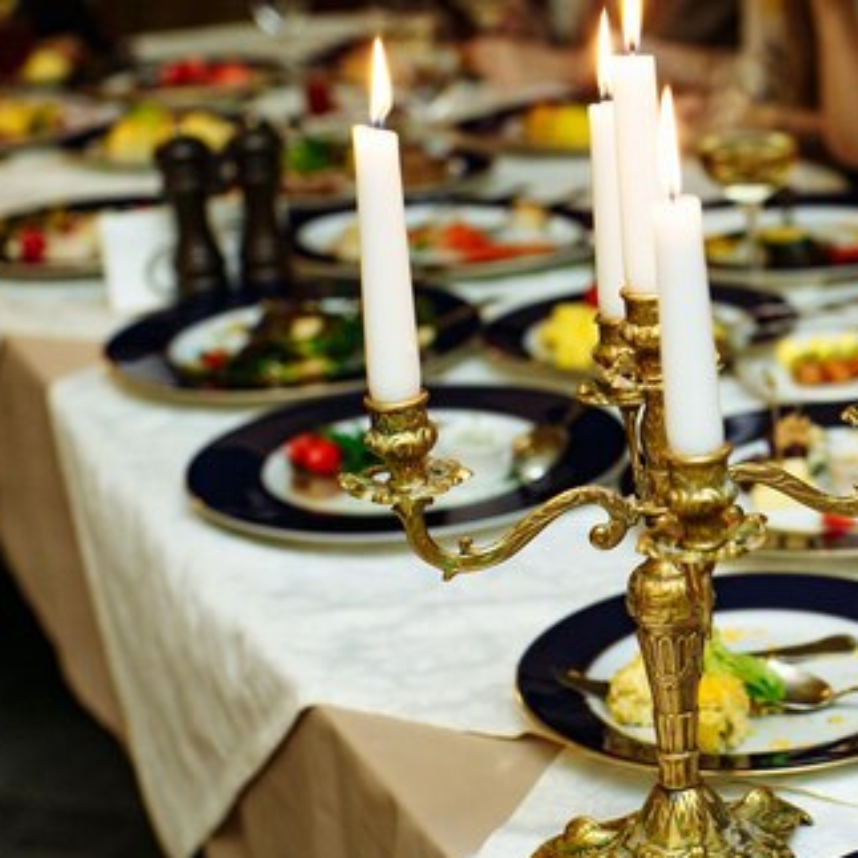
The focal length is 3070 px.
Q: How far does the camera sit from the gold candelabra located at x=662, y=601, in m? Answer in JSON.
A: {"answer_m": 1.51}
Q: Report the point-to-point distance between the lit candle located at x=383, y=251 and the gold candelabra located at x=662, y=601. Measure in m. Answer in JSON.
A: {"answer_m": 0.23}
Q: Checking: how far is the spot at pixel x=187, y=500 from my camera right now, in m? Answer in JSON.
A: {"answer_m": 2.15}
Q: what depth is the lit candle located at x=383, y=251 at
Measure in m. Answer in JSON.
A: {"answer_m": 1.41}
